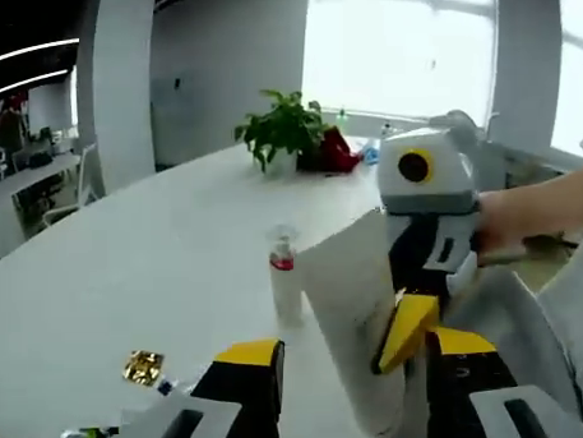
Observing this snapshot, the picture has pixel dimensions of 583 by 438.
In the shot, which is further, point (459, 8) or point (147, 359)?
point (459, 8)

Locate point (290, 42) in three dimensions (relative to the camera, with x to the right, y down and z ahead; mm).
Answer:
(-84, -1716, 2264)

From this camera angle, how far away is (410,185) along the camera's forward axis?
0.186 m

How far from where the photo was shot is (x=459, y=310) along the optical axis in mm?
285

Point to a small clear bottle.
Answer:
[286, 273]

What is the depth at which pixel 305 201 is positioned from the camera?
35.03 inches

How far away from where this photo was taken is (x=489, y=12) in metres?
1.324

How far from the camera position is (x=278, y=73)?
8.028ft

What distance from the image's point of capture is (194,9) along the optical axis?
8.176 ft

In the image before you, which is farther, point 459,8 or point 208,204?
point 459,8

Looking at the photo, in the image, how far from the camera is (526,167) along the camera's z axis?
1667mm

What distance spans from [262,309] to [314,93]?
2425 millimetres

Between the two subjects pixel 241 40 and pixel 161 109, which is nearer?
pixel 241 40

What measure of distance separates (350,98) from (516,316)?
2.484 meters

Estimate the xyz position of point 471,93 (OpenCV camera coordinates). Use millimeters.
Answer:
(1518, -1101, 1783)

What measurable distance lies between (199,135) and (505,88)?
3.368 metres

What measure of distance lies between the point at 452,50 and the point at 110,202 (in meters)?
2.614

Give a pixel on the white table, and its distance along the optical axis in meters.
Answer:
(156, 273), 0.555 meters

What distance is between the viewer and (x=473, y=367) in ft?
0.194
